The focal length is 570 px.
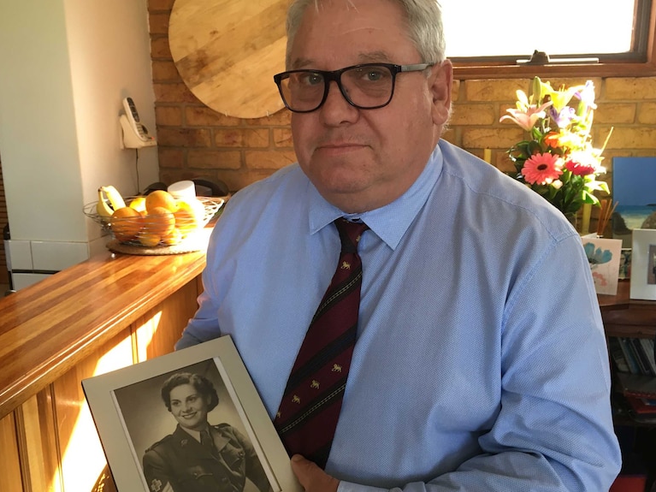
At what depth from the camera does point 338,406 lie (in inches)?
34.1

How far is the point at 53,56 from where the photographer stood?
1.66 metres

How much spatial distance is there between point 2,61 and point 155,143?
1.80 ft

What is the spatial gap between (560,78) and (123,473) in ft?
5.81

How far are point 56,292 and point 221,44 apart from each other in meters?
1.13

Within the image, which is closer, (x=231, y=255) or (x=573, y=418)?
(x=573, y=418)

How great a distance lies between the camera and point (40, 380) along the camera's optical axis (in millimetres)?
938

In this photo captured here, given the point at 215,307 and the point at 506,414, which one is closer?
the point at 506,414

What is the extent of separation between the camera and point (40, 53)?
5.43 feet

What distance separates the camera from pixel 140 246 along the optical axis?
165 centimetres

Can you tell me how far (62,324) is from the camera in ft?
3.75

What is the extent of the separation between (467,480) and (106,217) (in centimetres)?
125

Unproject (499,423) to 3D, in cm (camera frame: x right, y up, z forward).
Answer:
(24, -24, 78)

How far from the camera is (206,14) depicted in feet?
6.67

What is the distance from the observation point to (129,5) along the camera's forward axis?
199 cm

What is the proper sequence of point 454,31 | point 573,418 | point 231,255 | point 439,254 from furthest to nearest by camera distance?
point 454,31 > point 231,255 > point 439,254 > point 573,418

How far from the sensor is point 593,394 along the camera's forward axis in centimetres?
76

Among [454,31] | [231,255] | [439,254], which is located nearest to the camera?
[439,254]

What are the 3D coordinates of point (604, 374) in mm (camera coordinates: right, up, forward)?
(376, -174, 777)

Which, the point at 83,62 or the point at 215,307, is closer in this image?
the point at 215,307

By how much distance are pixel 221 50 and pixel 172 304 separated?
1.00m

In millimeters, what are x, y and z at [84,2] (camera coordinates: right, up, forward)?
(-740, 740, 1731)

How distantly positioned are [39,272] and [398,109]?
1.40m
